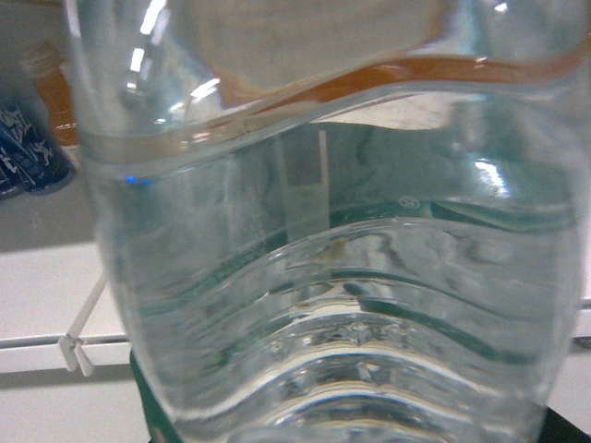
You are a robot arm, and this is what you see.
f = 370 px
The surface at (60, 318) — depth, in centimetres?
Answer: about 37.3 cm
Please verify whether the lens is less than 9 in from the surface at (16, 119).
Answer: no
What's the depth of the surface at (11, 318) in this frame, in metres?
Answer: about 0.385 m
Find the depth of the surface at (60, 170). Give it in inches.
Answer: about 22.6 in
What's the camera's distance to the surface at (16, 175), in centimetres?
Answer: about 54.7 cm
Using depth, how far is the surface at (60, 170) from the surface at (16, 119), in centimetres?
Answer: about 9.0 cm
